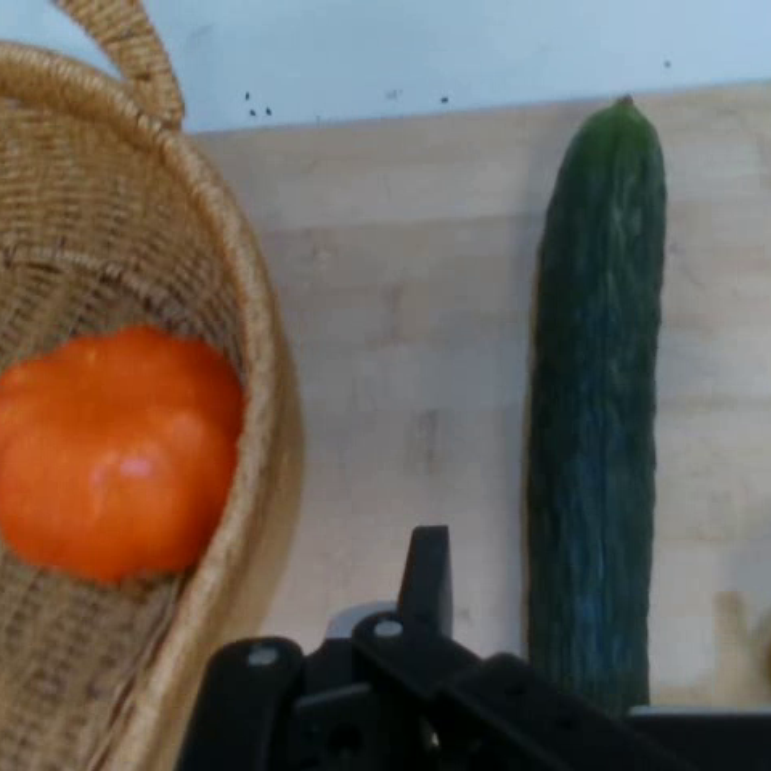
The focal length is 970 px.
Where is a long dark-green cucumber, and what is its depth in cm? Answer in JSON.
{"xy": [593, 436], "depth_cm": 28.3}
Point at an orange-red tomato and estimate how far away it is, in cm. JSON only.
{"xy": [113, 452], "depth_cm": 27.3}
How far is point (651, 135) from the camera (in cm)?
31.6
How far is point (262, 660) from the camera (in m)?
0.120
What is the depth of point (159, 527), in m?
0.278
